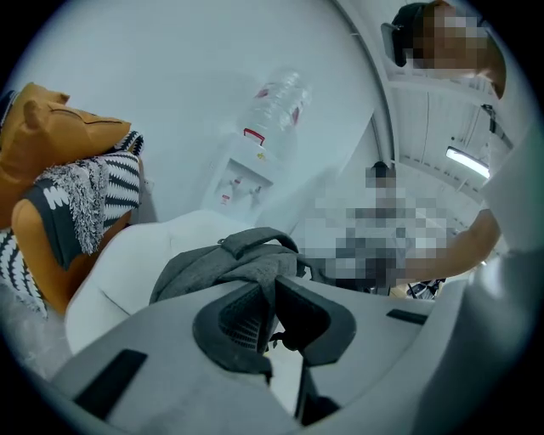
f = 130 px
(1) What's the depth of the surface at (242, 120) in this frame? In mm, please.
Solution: Depth: 521 millimeters.
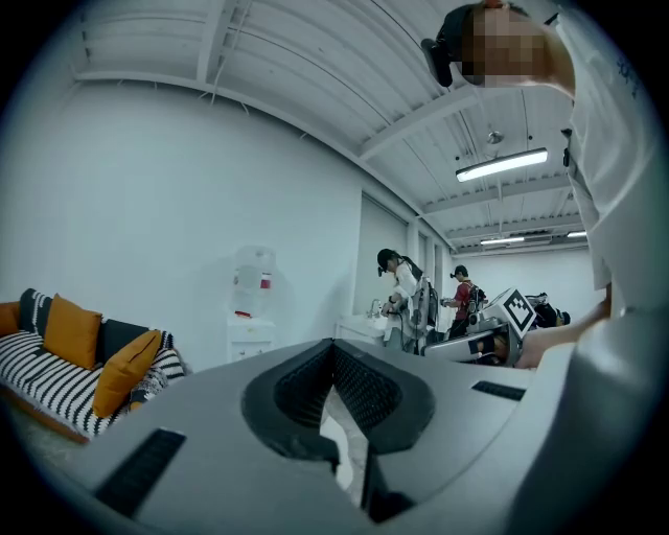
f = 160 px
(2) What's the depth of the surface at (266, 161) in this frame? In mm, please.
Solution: Depth: 1287 millimeters.
